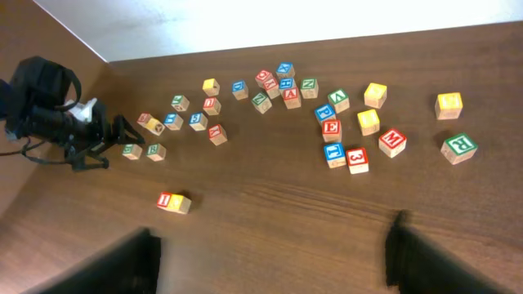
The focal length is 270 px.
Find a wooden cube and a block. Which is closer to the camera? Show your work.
Wooden cube: pixel (393, 139), depth ≈ 42.9 cm
Block: pixel (460, 147), depth ≈ 38.6 cm
Comparison: 38.6 < 42.9
Closer: block
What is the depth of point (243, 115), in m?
0.621
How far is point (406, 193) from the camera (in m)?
0.410
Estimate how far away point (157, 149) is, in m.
0.632
